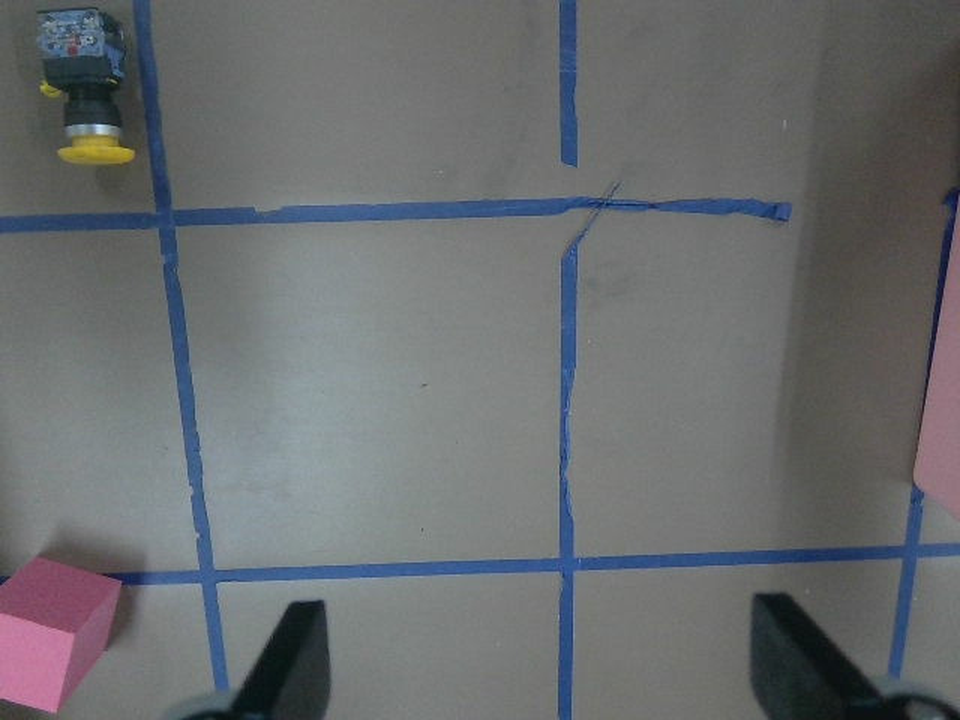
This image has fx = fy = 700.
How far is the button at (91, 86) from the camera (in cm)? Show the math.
Actual span ≈ 4.3 cm
Opposite edges: (41, 90), (120, 84)
Span in pixels = sqrt((120 - 41)^2 + (90 - 84)^2) = 79 px
Distance from the camera = focal length * actual span / span in pixels = 700 * 4.3 / 79 = 38.1 cm
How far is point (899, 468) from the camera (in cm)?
45.9
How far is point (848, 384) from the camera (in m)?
0.446
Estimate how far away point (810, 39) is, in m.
0.401
